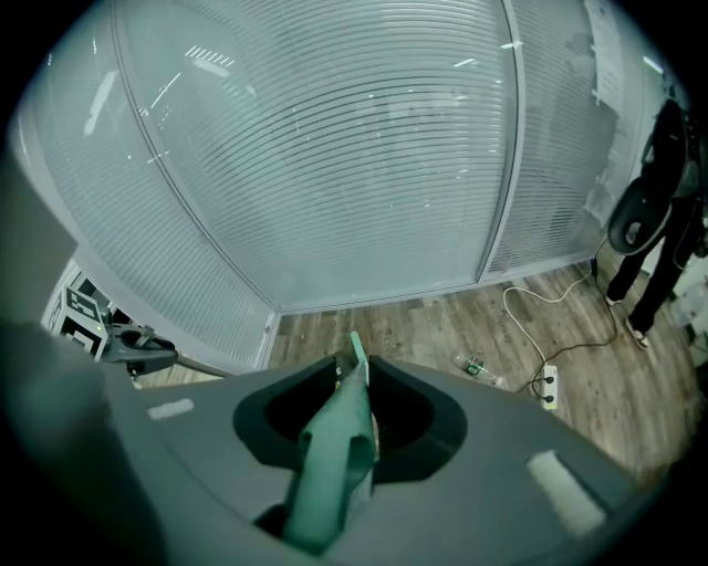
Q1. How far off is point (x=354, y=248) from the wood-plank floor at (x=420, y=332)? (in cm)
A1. Straight line: 52.0 cm.

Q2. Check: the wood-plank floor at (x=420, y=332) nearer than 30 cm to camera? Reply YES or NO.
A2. NO

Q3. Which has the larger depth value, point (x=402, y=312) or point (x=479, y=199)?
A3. Farther: point (x=402, y=312)

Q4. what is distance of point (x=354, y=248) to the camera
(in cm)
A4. About 70.3 cm from the camera.

